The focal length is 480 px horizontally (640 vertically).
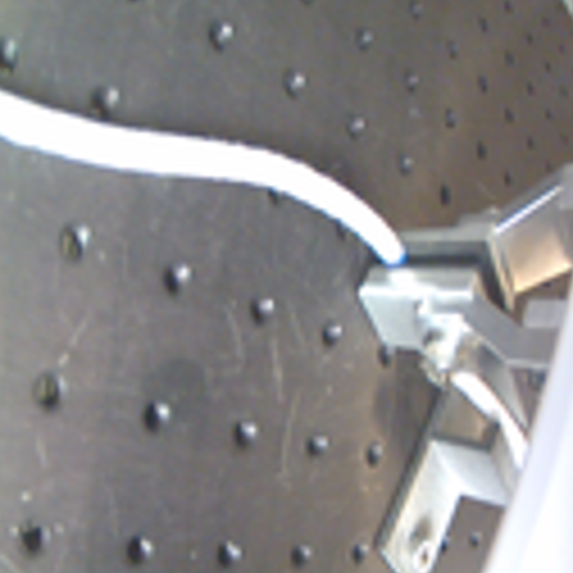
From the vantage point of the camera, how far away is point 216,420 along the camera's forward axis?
11.7cm

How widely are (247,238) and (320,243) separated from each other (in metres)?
0.025

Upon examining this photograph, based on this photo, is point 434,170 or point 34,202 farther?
point 434,170

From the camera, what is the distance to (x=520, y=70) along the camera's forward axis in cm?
22.7

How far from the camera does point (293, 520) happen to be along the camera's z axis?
0.430 ft

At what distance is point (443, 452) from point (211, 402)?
9.0cm

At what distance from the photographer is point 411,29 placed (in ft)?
0.554

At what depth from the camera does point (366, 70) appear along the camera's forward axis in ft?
0.501

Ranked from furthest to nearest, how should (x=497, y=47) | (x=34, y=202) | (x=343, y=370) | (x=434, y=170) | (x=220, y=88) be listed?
(x=497, y=47) > (x=434, y=170) > (x=343, y=370) > (x=220, y=88) > (x=34, y=202)

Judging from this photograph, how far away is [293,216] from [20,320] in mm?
74

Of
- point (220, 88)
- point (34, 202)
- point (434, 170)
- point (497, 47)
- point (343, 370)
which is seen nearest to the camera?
point (34, 202)

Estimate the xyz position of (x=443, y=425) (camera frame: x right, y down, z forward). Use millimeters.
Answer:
(56, 37, 165)

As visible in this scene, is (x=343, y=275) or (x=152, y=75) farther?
(x=343, y=275)

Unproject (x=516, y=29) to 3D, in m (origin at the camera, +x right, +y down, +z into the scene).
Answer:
(0.123, -0.103, 0.227)

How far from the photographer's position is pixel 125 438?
4.07 inches

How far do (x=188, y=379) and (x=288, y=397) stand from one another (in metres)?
0.030

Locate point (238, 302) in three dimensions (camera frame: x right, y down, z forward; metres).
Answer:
(-0.012, 0.003, 0.122)

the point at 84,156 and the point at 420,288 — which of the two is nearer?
the point at 84,156

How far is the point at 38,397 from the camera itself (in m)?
0.092

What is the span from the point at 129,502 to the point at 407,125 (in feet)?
0.419

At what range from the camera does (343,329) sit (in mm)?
143

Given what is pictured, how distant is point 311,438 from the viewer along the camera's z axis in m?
0.135

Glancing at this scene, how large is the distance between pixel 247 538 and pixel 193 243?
60mm
